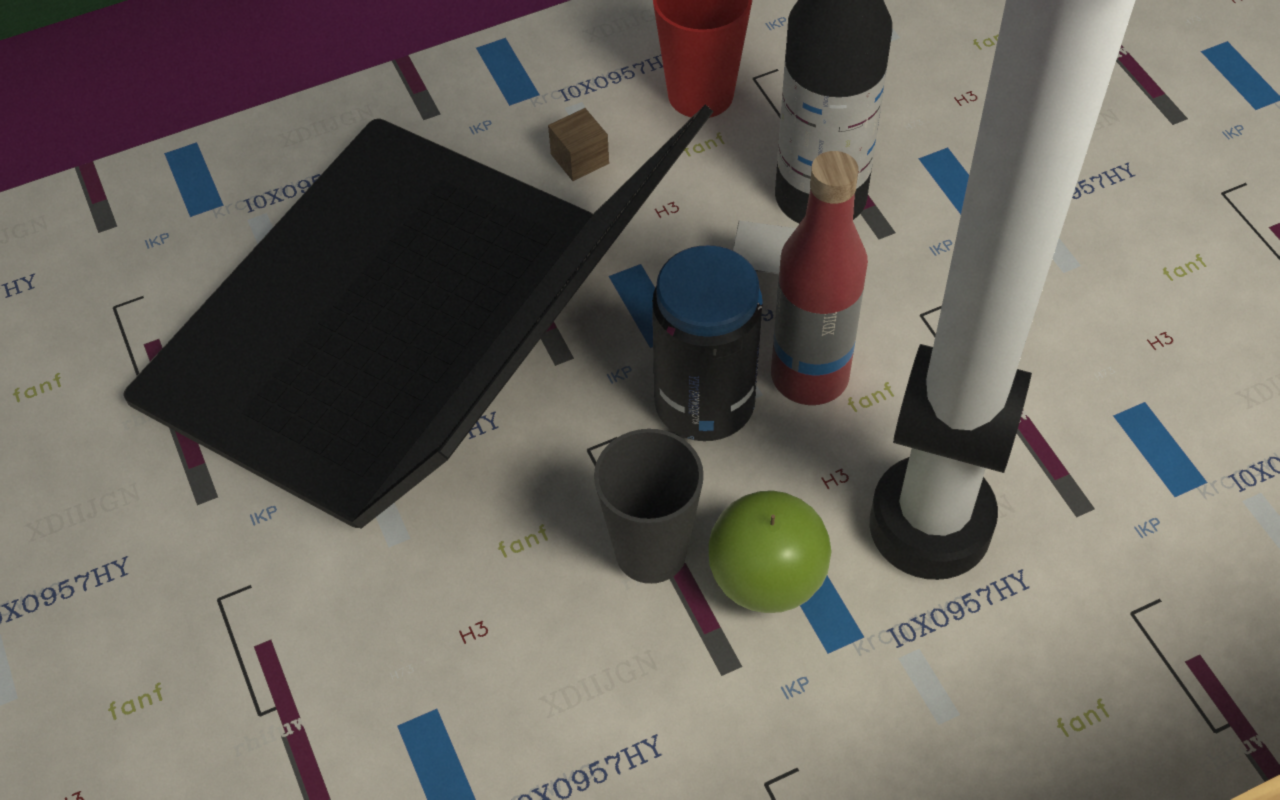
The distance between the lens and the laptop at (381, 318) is 124.8 centimetres.
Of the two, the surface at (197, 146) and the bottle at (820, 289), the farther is the surface at (197, 146).
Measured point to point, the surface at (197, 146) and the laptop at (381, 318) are 26.1 centimetres apart.
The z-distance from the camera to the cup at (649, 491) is 112.6 centimetres.
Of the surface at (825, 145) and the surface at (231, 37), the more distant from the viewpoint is the surface at (231, 37).
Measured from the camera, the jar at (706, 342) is 108.8 centimetres away.
